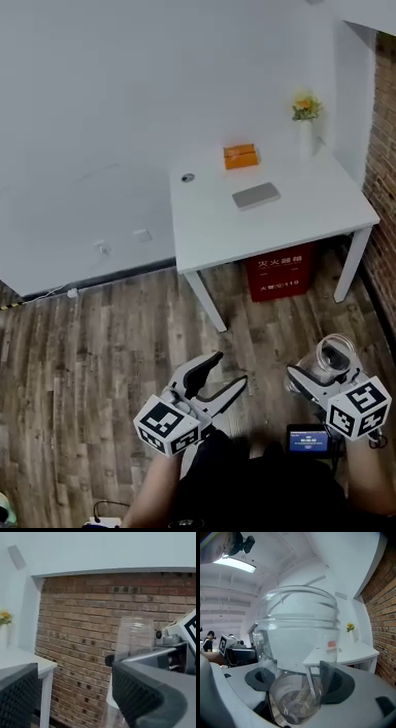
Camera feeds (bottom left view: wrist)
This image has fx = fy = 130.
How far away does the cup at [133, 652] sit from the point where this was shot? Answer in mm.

222

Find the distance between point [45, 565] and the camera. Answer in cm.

93.7

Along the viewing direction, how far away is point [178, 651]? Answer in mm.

206

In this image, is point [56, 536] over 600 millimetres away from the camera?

yes

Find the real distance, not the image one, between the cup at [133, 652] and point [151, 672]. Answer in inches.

5.7

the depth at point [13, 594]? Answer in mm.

1001

